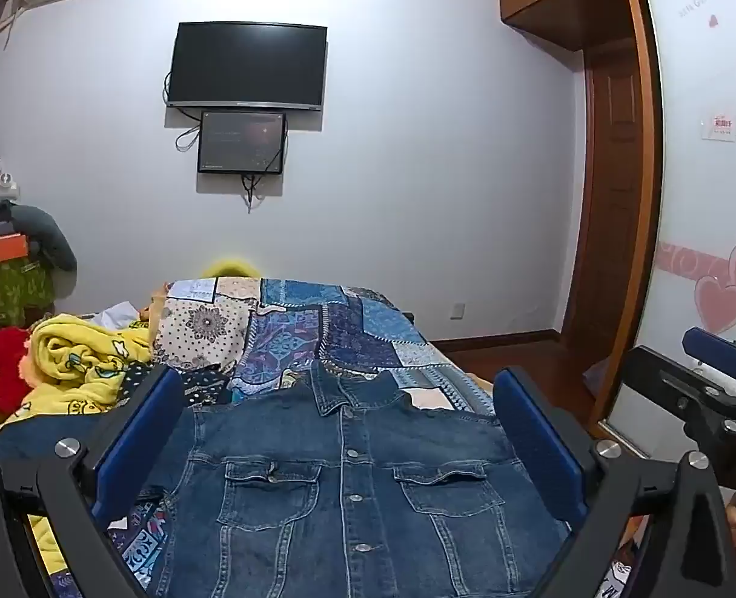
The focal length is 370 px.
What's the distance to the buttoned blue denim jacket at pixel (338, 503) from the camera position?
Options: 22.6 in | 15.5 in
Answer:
15.5 in
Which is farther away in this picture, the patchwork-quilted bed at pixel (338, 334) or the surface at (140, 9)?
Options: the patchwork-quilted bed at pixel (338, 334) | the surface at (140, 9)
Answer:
the surface at (140, 9)
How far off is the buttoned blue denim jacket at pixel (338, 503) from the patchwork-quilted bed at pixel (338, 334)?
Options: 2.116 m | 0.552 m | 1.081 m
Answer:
0.552 m
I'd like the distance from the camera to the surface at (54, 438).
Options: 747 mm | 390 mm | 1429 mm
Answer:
390 mm
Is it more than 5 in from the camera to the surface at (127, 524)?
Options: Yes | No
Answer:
Yes
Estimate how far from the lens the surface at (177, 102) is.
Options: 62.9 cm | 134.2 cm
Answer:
134.2 cm
